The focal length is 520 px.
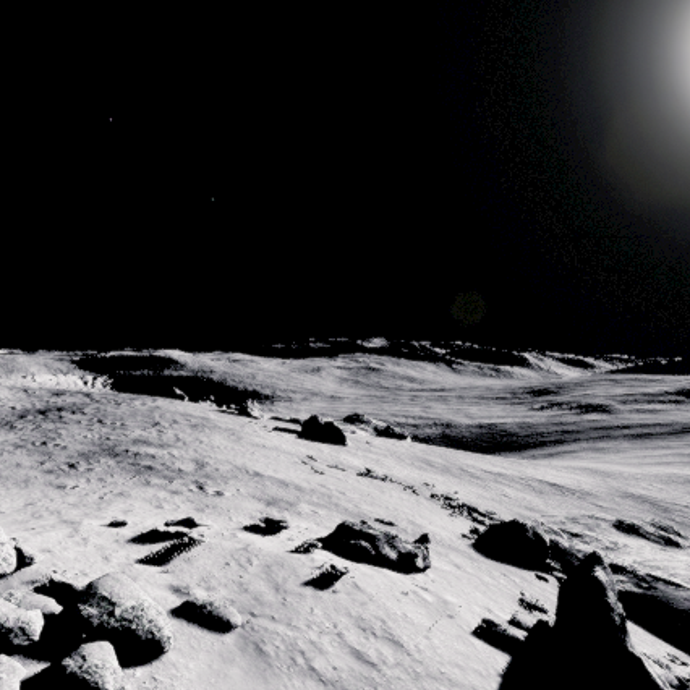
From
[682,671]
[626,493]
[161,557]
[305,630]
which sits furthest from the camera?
[626,493]

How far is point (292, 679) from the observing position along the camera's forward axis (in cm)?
811

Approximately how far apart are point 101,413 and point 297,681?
49.2 meters

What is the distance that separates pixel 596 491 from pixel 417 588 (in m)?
48.9

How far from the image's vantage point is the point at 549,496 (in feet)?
158

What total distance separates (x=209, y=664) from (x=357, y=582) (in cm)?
517

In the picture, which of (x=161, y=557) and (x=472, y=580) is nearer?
(x=161, y=557)

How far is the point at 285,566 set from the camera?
495 inches

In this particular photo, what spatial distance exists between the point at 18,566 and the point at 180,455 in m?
23.6

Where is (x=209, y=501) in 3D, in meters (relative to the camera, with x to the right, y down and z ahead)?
(-5.53, 6.68, 21.75)

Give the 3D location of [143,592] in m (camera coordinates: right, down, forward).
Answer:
(-3.49, 4.39, 9.13)

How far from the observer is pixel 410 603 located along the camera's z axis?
40.1 feet

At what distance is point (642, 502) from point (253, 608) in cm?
5319

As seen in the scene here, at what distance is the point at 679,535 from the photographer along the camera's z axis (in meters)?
35.8

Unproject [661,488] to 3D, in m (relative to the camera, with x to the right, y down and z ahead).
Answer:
(38.82, 17.86, 59.22)

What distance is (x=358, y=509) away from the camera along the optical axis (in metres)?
25.5

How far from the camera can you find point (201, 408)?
212ft

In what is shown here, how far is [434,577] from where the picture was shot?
51.1 ft

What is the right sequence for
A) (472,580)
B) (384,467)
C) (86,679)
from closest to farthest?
(86,679), (472,580), (384,467)

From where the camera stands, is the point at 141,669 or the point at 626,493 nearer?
the point at 141,669

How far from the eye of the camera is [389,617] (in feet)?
36.3

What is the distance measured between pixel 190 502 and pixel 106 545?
28.7ft

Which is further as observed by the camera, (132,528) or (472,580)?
(472,580)
